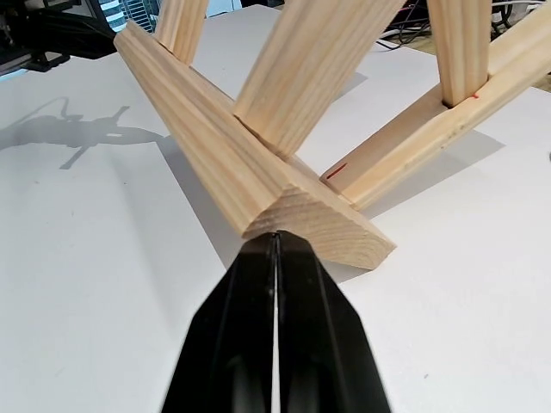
the spot at pixel x=133, y=337/the spot at pixel x=472, y=28 farther from lens: the spot at pixel x=133, y=337
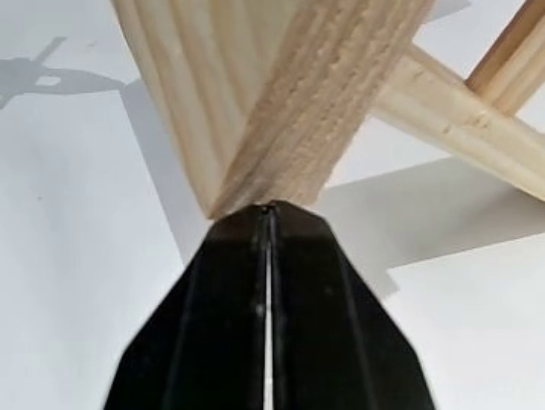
the spot at pixel x=145, y=220/the spot at pixel x=481, y=84 farther from lens: the spot at pixel x=145, y=220
